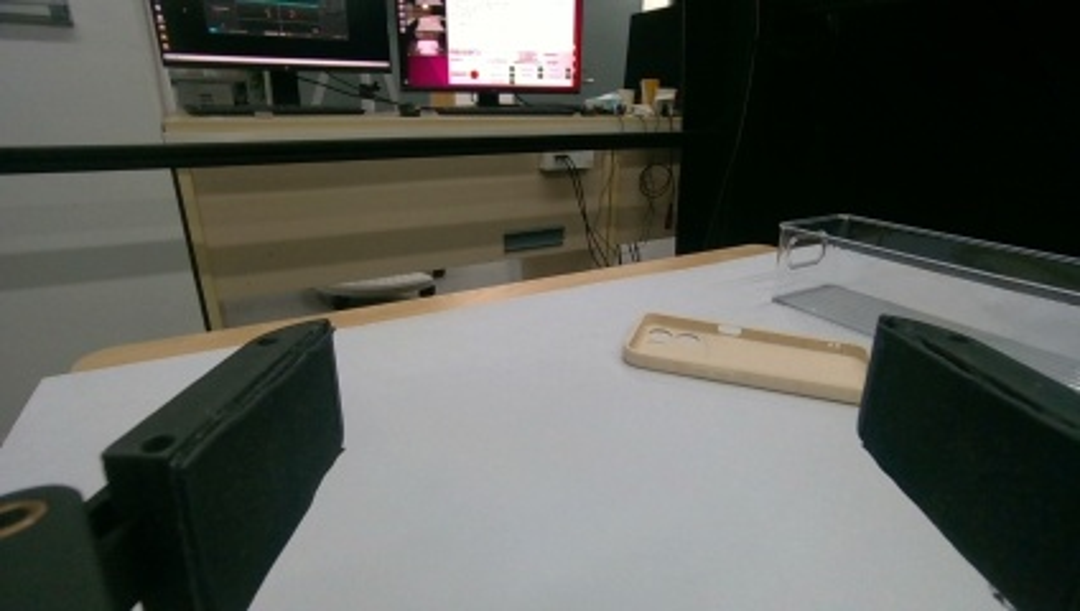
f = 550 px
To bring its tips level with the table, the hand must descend 12.6 cm.
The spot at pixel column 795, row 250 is 5.1 cm above the table.
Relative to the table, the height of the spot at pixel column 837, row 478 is 0.0 cm.
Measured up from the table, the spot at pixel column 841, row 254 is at 5.4 cm.
